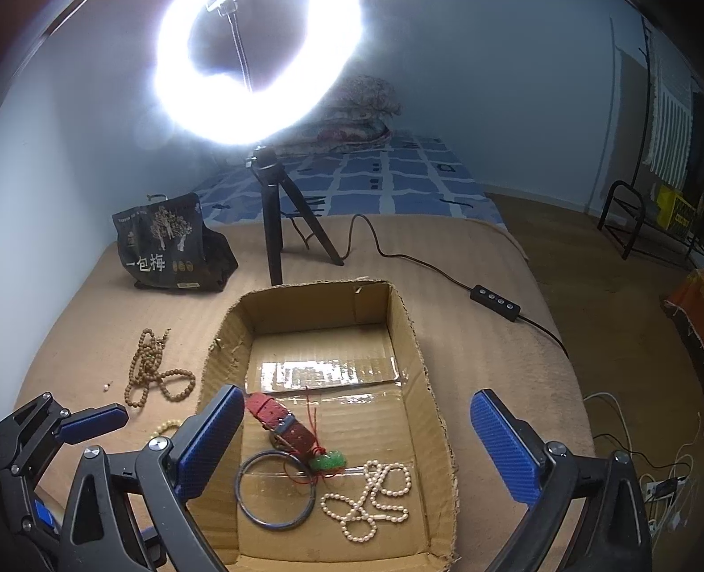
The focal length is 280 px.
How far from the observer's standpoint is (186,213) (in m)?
0.327

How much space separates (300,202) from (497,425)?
0.332 metres

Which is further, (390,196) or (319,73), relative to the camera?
(390,196)

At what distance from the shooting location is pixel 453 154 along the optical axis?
999mm

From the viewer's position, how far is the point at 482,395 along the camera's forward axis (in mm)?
95

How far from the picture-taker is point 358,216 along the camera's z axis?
52.8 centimetres

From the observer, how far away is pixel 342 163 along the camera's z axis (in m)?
0.880

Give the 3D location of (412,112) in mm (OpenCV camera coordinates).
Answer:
(323, -957, 1257)

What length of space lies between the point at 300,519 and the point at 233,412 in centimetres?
14.3

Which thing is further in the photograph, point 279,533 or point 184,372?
point 184,372

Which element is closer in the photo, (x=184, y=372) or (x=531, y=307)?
(x=184, y=372)

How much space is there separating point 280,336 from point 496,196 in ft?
5.369

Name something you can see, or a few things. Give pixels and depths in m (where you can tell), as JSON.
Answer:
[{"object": "cream bead bracelet", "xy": [165, 427]}, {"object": "black tripod", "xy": [275, 220], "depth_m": 0.327}, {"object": "pearl necklace", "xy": [370, 499]}, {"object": "black snack bag", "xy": [170, 245], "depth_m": 0.358}, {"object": "red-strap watch", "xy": [281, 420], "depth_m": 0.174}, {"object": "brown wooden bead string", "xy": [149, 369]}]

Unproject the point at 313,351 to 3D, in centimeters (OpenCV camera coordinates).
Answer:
(-4.1, 7.0, 28.3)

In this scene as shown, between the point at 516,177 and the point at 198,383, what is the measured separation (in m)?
1.830

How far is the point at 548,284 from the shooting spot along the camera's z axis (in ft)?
2.802

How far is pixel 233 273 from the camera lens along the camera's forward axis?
0.416 meters

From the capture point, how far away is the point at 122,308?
37.1 cm
